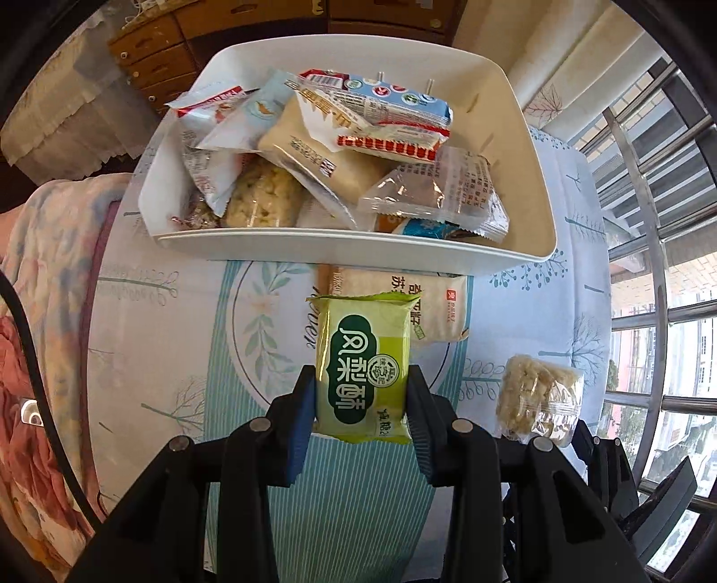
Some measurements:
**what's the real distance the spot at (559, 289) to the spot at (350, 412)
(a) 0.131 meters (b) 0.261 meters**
b

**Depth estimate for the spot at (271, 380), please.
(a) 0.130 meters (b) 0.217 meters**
b

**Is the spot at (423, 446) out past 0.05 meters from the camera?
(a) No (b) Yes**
b

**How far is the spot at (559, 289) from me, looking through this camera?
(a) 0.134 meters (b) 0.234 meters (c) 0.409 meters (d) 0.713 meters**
b

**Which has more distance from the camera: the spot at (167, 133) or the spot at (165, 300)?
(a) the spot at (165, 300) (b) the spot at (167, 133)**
a

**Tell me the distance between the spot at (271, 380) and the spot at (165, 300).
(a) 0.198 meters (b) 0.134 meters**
b

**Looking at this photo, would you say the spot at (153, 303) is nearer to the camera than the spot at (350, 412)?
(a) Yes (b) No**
b

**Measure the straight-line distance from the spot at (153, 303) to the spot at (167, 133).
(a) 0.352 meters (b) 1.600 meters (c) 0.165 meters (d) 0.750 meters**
c

